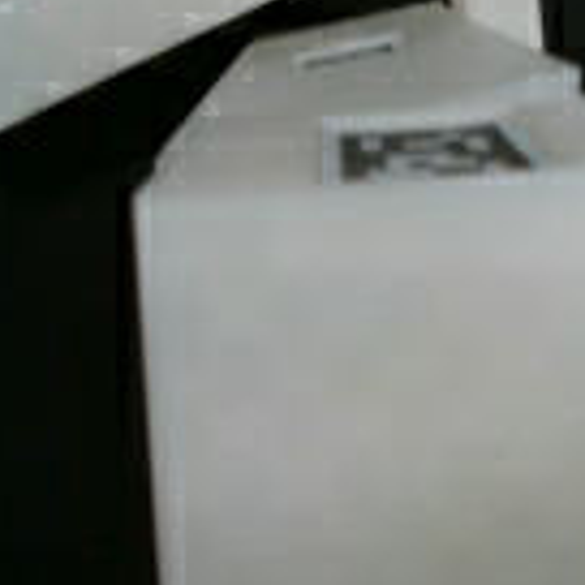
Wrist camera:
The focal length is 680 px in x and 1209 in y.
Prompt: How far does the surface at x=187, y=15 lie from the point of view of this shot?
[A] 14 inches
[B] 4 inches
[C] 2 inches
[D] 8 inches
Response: [D] 8 inches

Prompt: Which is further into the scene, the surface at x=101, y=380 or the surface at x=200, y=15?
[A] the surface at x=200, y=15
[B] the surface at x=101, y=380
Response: [B] the surface at x=101, y=380

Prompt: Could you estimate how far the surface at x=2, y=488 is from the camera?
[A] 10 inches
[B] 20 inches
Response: [A] 10 inches

